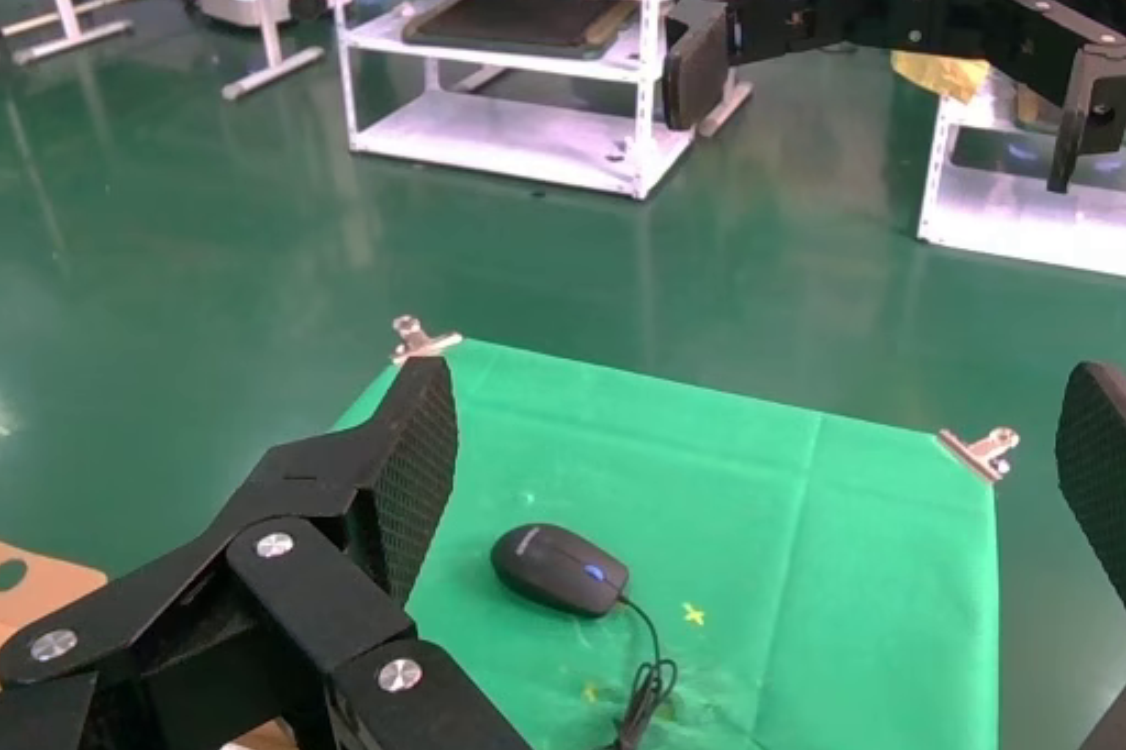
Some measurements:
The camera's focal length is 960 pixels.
the black mouse near <557, 570> range from camera: 70 centimetres.
the black mouse near <557, 570> real-world length: 10 centimetres.
the black mouse near <557, 570> real width: 5 centimetres.
